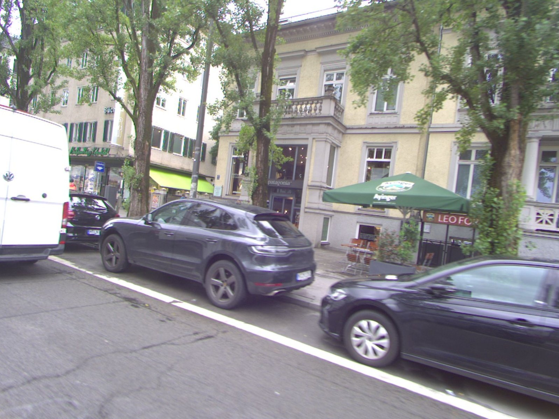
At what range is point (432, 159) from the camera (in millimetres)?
14498

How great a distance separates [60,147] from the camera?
580 centimetres

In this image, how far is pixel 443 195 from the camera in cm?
778

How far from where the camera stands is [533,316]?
3.14m

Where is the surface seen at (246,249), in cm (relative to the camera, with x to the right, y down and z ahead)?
(-50, 57, 513)

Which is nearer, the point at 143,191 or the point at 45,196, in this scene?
the point at 45,196

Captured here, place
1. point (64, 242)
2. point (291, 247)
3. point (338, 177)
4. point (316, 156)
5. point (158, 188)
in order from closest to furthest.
point (291, 247)
point (64, 242)
point (316, 156)
point (338, 177)
point (158, 188)

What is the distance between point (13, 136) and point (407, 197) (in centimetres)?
768

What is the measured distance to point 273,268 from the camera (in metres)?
5.00

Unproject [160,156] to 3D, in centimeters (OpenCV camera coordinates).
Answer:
(-957, -407, 2781)

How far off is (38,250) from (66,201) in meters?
0.86

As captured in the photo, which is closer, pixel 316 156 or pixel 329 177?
pixel 316 156

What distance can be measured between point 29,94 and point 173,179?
1012cm

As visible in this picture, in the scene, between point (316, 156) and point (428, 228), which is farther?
point (316, 156)

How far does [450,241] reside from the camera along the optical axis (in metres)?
12.6

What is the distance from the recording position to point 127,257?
6570 mm

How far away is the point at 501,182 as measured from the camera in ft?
24.7

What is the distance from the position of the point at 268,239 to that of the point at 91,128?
1163 inches

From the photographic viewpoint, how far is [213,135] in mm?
30234

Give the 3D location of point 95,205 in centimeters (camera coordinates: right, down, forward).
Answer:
(-451, -8, 849)

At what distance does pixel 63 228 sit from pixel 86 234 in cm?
261

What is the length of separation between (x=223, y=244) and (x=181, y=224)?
1.07 metres

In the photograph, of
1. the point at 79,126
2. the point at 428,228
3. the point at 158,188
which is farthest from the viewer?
the point at 79,126
